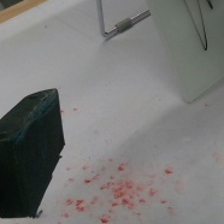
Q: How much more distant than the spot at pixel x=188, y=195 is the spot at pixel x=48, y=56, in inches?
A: 5.8 inches
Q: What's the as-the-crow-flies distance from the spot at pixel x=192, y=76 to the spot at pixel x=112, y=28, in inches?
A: 5.3 inches
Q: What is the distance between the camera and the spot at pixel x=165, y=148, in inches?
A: 7.1 inches
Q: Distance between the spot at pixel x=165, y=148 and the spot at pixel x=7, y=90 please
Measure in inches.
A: 6.9 inches
